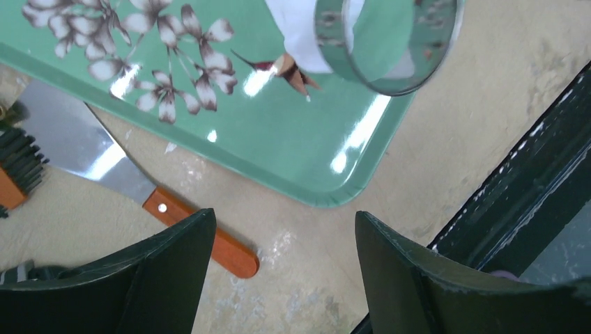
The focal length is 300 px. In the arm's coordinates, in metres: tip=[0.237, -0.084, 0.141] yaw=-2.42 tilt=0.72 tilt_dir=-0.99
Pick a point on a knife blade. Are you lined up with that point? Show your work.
Knife blade: pixel (79, 145)
Spot straight below the gripper: (273, 178)
Error right in the image ≈ -0.163 m
Error up in the image ≈ 0.029 m
Image right, in the arm's axes = (cos(yaw), sin(yaw)) = (cos(-2.42), sin(-2.42)) = (-0.751, -0.661)
Image up, in the arm's axes = (-sin(yaw), cos(yaw)) = (0.661, -0.751)
Move = error right × image right + error up × image up = -0.163 × (-0.751, -0.661) + 0.029 × (0.661, -0.751) = (0.142, 0.086) m
Target = tip + move = (0.237, -0.084) + (0.142, 0.086) = (0.379, 0.002) m
Length of the move = √(0.142² + 0.086²) = 0.166 m
Lined up (within 0.02 m)? 0.166 ≥ 0.02, so no
